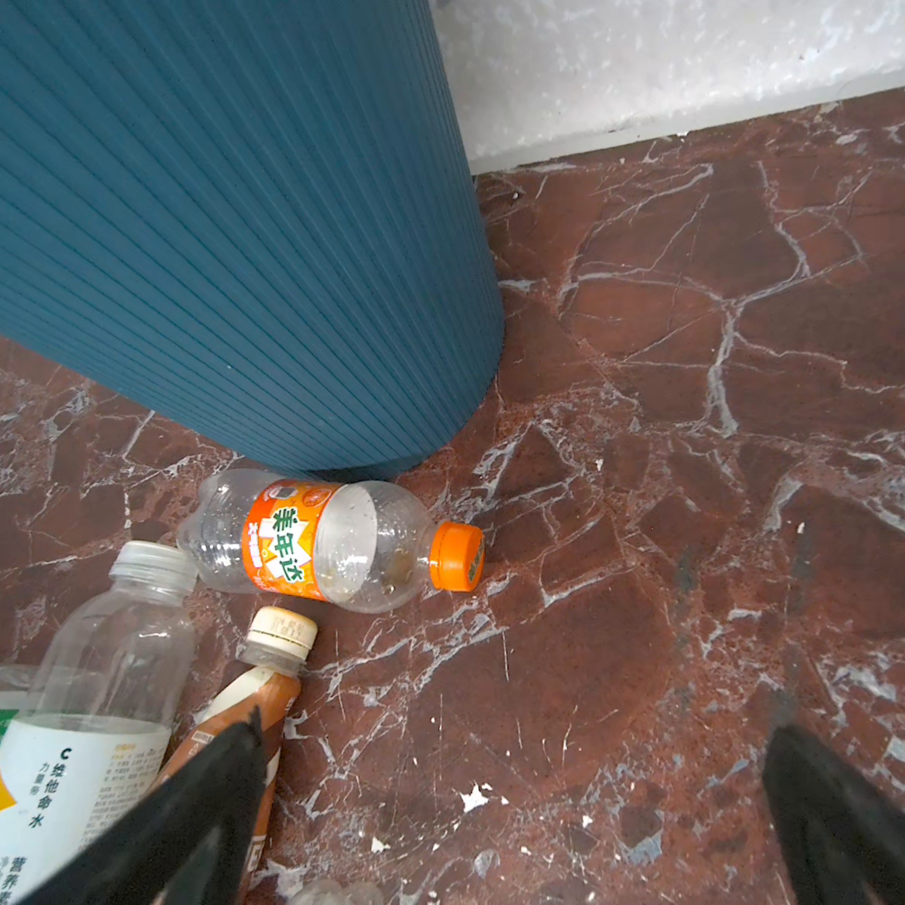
### If this image were spun half a turn, would the gripper appear left of the orange-capped bottle @ (348, 544)?
yes

### After a horizontal flip of this photo, the orange-label bottle @ (278, 535) would be on which side of the gripper: right or left?
right

### Where, left or right, would the brown bottle @ (283, 633) be in a top-bottom flipped copy of the picture?
left

